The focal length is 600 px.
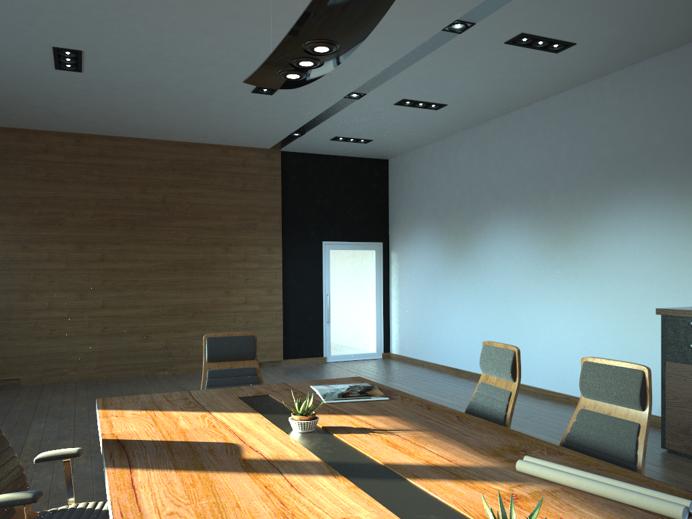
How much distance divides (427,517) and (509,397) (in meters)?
1.74

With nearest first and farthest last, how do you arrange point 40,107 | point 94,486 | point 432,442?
point 432,442 → point 94,486 → point 40,107

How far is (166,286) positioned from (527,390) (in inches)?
222

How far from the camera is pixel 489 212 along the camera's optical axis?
8.46 m

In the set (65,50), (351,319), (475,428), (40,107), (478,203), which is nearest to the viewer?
(475,428)

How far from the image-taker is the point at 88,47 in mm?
5648

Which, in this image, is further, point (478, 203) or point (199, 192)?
point (199, 192)

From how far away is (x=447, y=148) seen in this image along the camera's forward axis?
941 cm

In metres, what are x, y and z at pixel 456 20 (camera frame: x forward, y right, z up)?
(5.12, 0.95, 2.28)

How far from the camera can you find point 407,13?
4.98 metres

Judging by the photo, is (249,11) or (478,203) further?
(478,203)

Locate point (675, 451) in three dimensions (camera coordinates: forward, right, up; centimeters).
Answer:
(506, 278, -139)

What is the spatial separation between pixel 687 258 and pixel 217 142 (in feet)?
22.7

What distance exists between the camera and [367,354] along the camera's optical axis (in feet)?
36.3

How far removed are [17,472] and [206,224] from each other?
7221 millimetres

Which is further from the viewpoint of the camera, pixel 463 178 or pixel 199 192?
pixel 199 192

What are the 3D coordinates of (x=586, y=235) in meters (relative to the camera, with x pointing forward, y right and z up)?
(6.86, 2.75, 0.59)

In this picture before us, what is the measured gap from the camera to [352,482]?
7.04ft

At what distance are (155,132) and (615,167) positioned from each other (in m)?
6.37

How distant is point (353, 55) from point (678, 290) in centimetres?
392

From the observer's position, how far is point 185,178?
9.59 m

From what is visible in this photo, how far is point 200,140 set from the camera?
948 cm

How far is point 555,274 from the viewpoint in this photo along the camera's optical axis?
24.0 ft
